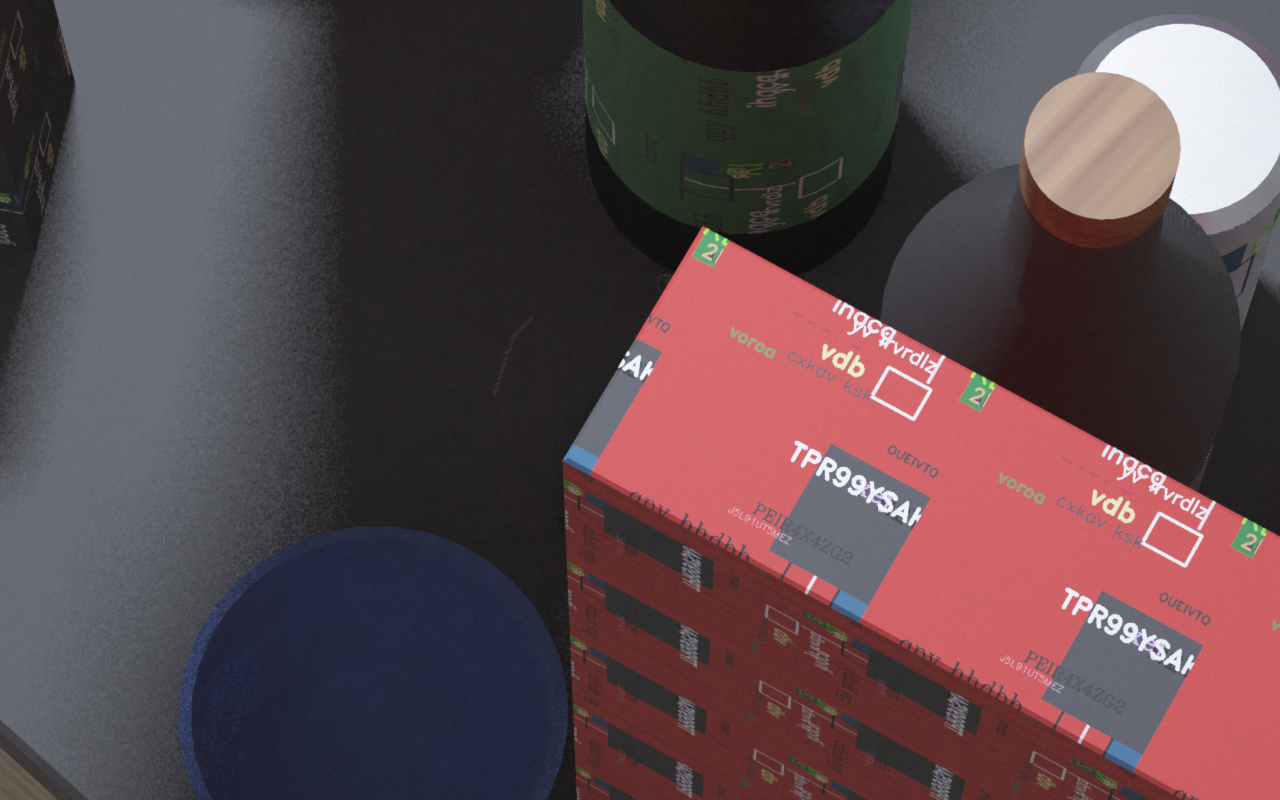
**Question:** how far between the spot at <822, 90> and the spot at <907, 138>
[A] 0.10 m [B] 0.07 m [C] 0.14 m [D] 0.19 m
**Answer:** [C] 0.14 m

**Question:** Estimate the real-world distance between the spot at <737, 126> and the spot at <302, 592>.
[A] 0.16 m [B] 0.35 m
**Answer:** [A] 0.16 m

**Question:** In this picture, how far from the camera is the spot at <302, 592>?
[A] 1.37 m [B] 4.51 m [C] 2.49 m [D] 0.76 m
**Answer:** [A] 1.37 m

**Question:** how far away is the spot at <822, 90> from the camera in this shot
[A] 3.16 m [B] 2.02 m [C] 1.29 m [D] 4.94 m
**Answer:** [C] 1.29 m

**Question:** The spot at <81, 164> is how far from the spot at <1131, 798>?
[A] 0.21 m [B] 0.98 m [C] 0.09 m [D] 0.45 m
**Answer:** [D] 0.45 m

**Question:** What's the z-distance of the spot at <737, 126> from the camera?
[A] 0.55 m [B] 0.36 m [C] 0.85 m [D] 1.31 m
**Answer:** [D] 1.31 m

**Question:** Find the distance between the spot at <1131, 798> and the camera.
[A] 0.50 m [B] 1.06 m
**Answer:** [B] 1.06 m

